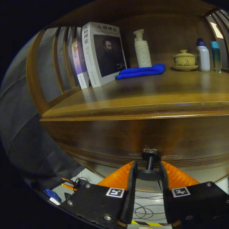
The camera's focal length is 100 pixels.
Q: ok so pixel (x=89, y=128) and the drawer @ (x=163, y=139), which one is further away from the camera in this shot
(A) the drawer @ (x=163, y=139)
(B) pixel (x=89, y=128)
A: (B) pixel (x=89, y=128)
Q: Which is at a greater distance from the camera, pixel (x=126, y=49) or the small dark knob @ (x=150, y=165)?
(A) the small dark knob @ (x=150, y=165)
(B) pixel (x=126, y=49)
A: (B) pixel (x=126, y=49)
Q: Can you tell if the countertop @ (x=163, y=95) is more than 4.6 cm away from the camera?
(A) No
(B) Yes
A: (B) Yes
